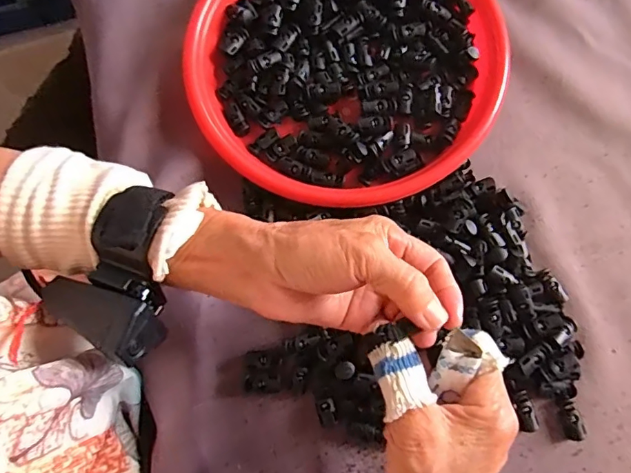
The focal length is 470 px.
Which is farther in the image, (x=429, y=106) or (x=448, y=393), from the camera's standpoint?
(x=429, y=106)

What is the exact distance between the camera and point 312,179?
0.38 meters

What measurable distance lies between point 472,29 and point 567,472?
348mm

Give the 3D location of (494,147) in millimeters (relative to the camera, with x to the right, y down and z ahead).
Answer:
(147, -73, 371)

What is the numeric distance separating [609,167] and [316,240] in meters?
0.27

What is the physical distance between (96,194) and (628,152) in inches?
15.36

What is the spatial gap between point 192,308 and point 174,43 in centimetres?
23.7

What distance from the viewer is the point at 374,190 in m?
0.35

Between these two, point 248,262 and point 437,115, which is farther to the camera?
point 437,115

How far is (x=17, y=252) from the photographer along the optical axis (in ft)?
0.97

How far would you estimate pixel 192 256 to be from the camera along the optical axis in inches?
10.86

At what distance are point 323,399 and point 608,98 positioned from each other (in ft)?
1.09

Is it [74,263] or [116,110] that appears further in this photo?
[116,110]

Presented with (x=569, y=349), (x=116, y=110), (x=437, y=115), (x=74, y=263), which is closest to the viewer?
(x=74, y=263)

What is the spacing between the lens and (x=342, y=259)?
0.24 meters

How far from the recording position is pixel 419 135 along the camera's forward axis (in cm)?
37.4

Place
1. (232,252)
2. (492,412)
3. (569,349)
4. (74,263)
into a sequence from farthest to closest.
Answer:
(569,349), (74,263), (232,252), (492,412)

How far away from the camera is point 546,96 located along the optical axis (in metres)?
0.37

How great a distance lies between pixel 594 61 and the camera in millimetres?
373

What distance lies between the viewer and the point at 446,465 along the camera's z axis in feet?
0.75

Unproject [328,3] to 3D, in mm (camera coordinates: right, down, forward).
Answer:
(11, -197, 386)

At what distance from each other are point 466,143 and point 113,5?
33.8cm

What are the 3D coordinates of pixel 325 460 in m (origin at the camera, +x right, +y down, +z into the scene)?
(0.008, 0.157, 0.347)
